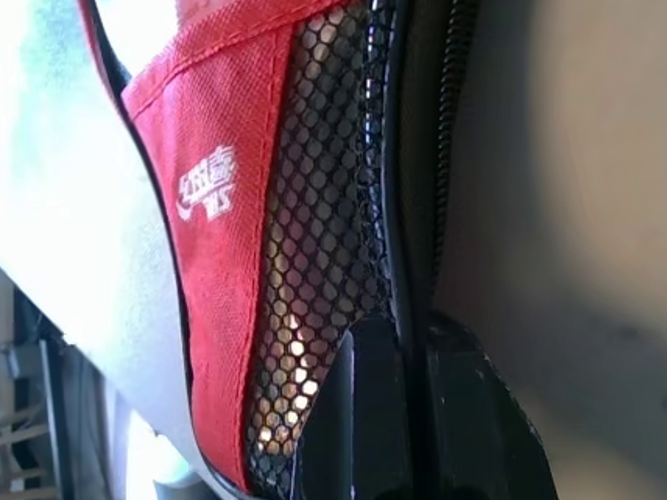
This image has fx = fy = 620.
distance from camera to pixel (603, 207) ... 0.11 metres.
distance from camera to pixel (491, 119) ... 0.13 metres.
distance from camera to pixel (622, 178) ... 0.11 metres.
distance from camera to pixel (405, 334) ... 0.11 metres.
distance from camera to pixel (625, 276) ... 0.11 metres.
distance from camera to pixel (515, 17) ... 0.13 metres.
